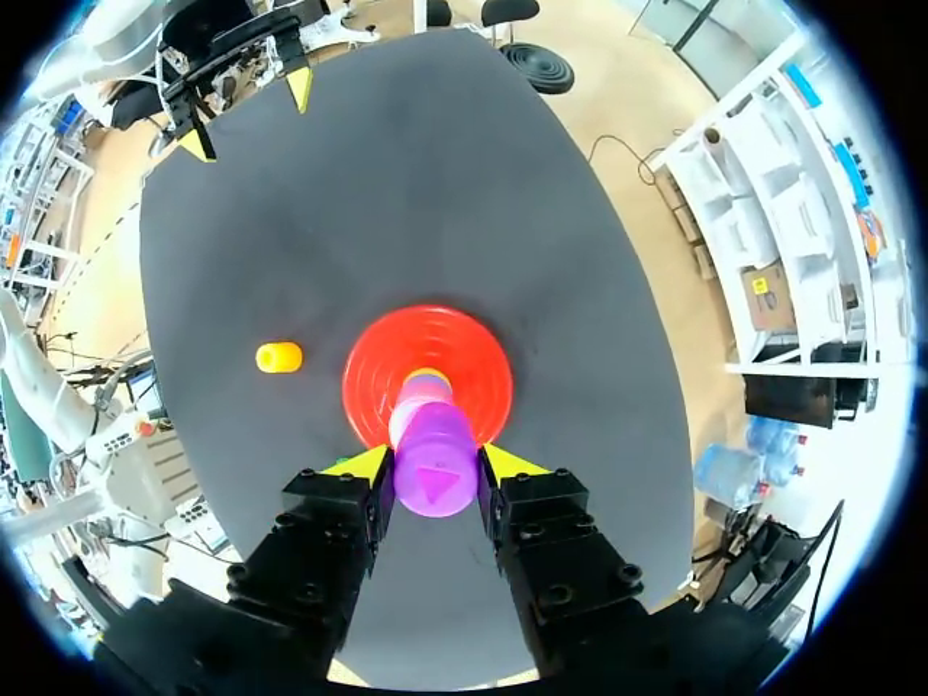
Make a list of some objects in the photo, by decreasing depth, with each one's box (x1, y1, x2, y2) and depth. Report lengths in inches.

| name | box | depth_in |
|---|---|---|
| cardboard box | [654, 168, 686, 210] | 40.2 |
| cardboard box | [674, 204, 702, 244] | 39.7 |
| cardboard box | [693, 244, 718, 280] | 39.4 |
| red plate | [342, 304, 513, 448] | 11.5 |
| yellow cup | [255, 342, 303, 374] | 10.2 |

